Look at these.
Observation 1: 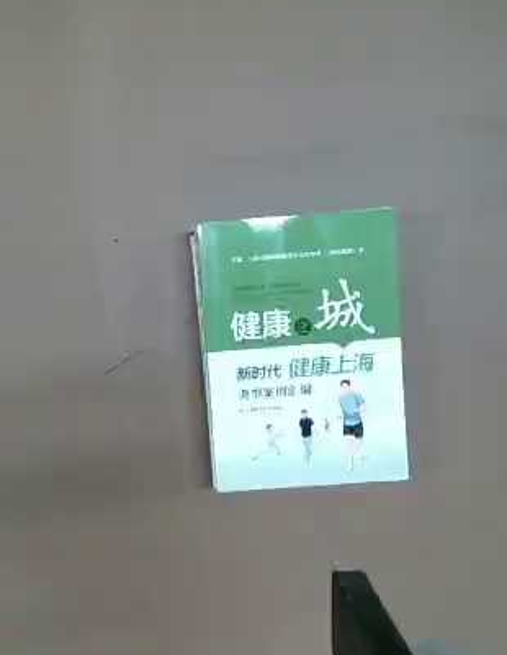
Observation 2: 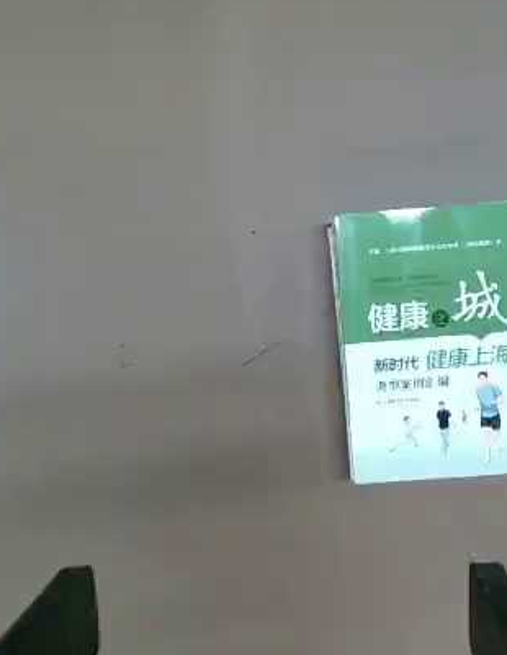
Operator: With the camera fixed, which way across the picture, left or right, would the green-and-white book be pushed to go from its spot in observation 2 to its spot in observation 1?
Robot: Left
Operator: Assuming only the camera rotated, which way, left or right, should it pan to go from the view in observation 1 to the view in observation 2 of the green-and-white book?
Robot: Left
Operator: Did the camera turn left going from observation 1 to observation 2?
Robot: Yes
